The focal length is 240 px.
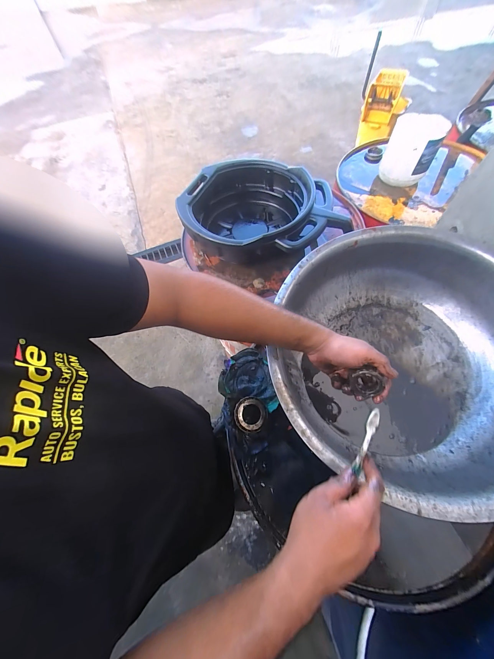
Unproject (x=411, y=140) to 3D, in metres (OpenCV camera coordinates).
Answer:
(0.548, -0.630, 0.788)

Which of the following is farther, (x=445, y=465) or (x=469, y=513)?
(x=445, y=465)

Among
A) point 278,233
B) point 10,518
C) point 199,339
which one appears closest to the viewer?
point 10,518

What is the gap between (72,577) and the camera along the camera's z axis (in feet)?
0.529

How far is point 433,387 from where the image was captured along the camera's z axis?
0.525 meters

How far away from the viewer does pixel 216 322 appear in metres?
0.344

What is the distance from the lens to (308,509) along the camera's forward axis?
0.883 ft

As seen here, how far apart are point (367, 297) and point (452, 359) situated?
23.0 cm

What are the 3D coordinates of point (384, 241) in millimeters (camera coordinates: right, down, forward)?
(309, -197, 533)

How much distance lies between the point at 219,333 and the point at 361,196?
0.852 meters

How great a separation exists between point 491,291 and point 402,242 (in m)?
0.202

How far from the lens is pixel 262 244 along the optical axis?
1.994ft

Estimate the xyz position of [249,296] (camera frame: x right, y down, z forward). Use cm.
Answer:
(0.3, -4.9, 35.2)

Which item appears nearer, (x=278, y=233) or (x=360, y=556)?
(x=360, y=556)

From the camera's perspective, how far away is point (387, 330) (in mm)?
583

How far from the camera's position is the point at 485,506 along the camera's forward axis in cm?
32.4

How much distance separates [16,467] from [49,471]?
2.0cm

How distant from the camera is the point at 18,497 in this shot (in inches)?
5.80

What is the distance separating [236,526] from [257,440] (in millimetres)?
931

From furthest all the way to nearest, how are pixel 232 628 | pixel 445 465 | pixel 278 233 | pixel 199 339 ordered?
pixel 199 339 → pixel 278 233 → pixel 445 465 → pixel 232 628

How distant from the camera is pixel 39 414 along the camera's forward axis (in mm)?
168

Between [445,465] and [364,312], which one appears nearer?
[445,465]

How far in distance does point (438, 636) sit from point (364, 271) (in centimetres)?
71.0
